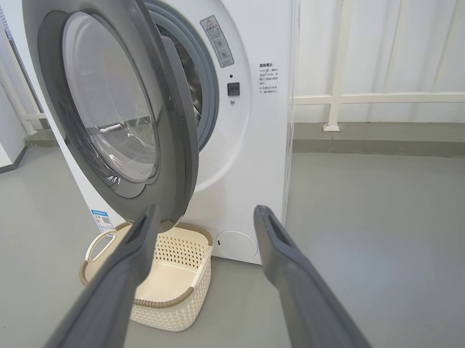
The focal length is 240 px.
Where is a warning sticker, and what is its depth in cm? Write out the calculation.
Position in the image: (210, 25)
Edge pixels: (207, 18), (228, 65)
Size in the image = √((228 - 207)² + (65 - 18)²) = 51 px
Physical size ≈ 7.6 cm
Distance from the camera = focal length · physical size / size in the image = 240 · 7.6 / 51 = 35.8 cm
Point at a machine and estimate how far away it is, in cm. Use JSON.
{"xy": [172, 123], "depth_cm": 24.2}
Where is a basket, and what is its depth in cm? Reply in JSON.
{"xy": [189, 250], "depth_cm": 59.5}
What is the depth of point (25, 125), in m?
1.653
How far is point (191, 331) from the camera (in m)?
0.474
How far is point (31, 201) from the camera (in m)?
1.052
